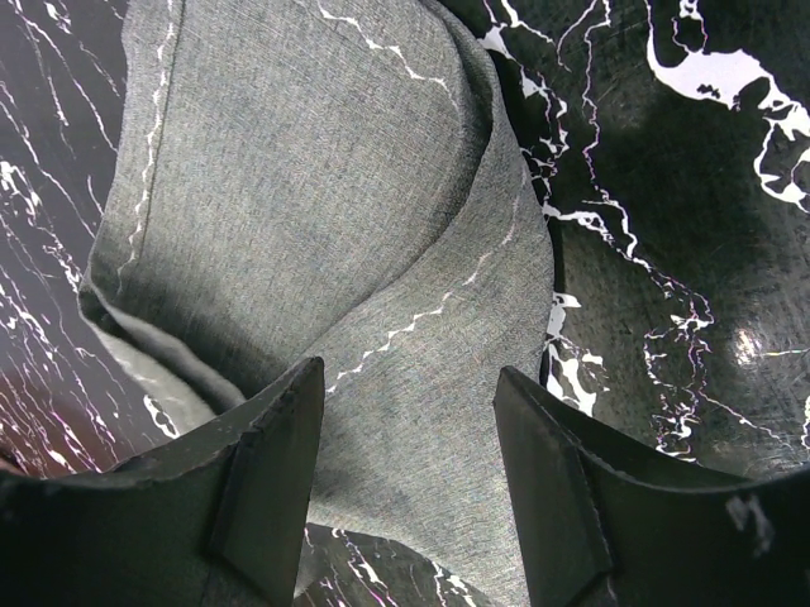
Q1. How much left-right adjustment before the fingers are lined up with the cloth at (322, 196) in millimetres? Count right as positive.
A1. -38

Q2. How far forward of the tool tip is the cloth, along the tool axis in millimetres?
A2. 106

